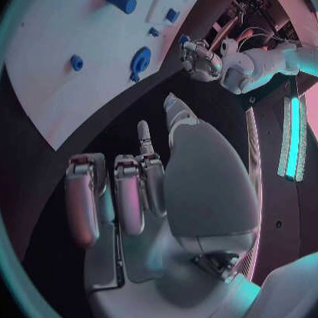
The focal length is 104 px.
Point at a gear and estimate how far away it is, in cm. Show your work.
Pixel: (140, 63)
Endpoints: (131, 78), (147, 48)
Span in the image = √((147 − 131)² + (78 − 48)²) = 34 px
Actual span ≈ 7.4 cm
Depth = focal length × actual span ÷ span in the image = 104 × 7.4 ÷ 34 = 22.6 cm
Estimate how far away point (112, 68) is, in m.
0.163
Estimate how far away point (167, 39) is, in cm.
24.7
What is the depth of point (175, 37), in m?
0.274
